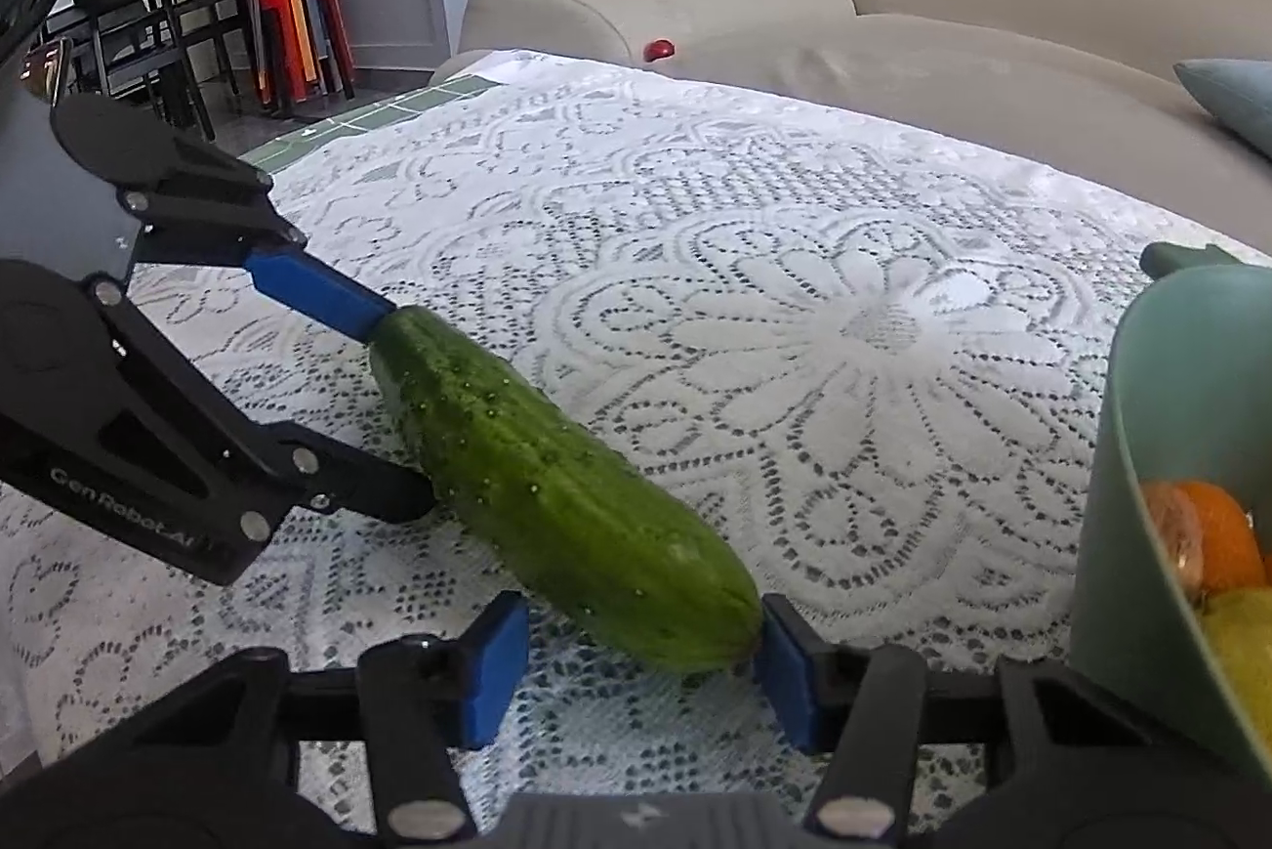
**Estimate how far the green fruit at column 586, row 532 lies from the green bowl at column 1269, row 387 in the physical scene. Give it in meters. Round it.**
0.19 meters

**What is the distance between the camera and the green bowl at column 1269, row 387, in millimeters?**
146 millimeters

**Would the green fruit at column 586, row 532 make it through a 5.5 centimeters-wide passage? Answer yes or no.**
Yes

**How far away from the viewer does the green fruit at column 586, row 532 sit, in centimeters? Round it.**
13 centimeters

